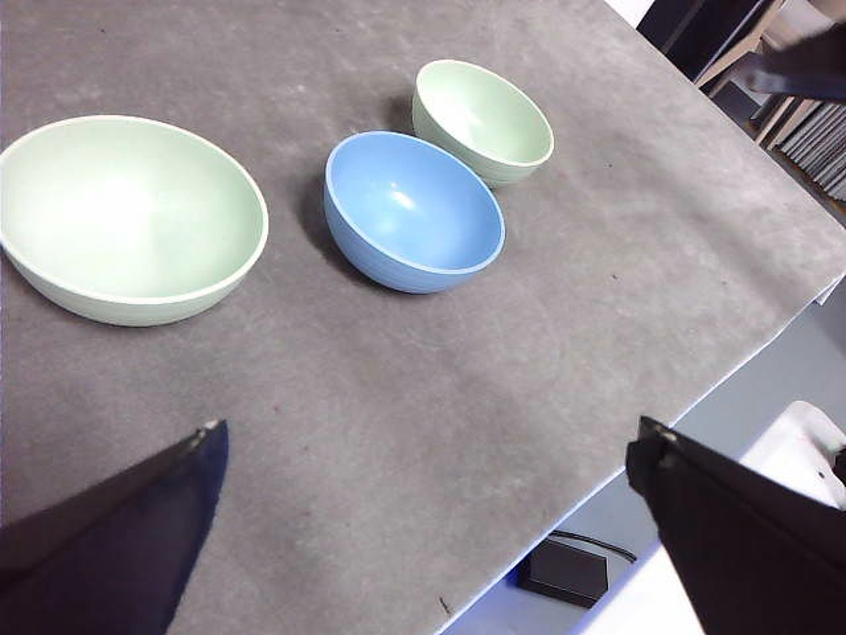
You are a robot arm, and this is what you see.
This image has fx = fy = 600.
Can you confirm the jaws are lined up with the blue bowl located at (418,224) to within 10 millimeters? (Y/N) N
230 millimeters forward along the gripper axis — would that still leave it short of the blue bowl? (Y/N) Y
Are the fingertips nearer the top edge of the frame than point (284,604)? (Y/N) Y
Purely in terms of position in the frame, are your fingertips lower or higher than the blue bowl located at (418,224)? lower
